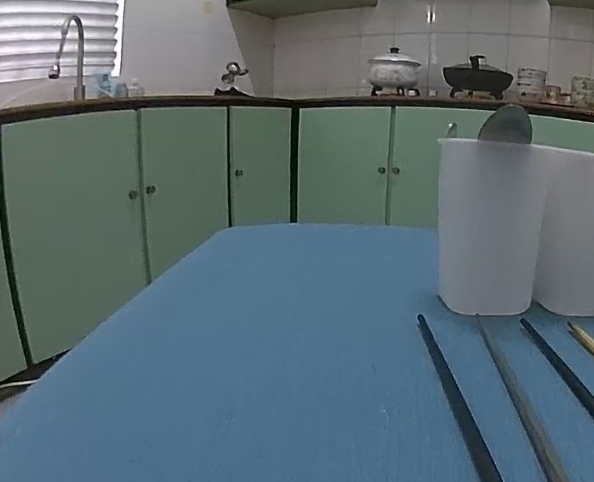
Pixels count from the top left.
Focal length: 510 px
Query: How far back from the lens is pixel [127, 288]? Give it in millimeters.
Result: approximately 1621 mm
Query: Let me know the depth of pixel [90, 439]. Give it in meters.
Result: approximately 0.208 m
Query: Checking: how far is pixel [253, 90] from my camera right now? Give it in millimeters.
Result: approximately 2844 mm
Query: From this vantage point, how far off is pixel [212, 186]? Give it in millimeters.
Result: approximately 1924 mm
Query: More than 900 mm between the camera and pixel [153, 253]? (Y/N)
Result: Y
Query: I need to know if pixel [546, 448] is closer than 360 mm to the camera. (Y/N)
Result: Y
